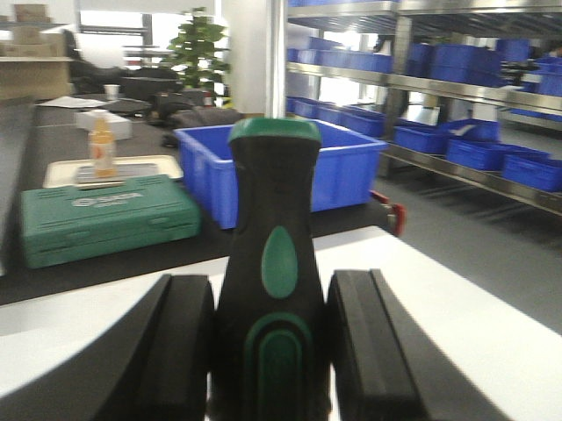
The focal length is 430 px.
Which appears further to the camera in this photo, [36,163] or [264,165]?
[36,163]

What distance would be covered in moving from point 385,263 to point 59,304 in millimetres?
663

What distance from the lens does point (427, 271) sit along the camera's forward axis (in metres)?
0.94

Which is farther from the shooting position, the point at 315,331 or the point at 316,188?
the point at 316,188

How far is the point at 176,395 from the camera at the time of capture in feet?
0.25

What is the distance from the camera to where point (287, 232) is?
106 millimetres

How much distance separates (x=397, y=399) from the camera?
7.0cm

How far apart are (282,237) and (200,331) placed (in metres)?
0.03

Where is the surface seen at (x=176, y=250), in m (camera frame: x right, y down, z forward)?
(-0.208, 0.128, 0.949)

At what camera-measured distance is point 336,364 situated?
0.10 meters

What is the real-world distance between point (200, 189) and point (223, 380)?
1.00 meters

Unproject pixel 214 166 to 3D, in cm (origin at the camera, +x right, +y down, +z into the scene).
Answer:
(-12.4, -5.6, 93.6)

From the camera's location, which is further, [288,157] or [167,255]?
[167,255]

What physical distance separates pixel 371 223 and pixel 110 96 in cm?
206.7

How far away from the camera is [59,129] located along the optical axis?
187.7cm

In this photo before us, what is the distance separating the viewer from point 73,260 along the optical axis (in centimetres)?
87.0

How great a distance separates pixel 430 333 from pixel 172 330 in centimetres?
72.6

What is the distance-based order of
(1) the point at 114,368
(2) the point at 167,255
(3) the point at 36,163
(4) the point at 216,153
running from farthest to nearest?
(3) the point at 36,163
(4) the point at 216,153
(2) the point at 167,255
(1) the point at 114,368

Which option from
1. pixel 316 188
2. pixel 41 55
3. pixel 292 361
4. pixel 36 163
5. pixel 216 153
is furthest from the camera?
pixel 41 55

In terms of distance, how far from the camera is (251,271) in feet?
0.34

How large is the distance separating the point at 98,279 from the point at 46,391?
0.87 metres

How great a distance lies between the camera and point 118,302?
0.81 metres

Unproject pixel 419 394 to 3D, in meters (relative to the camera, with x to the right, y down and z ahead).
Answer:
(0.023, 0.032, 0.070)
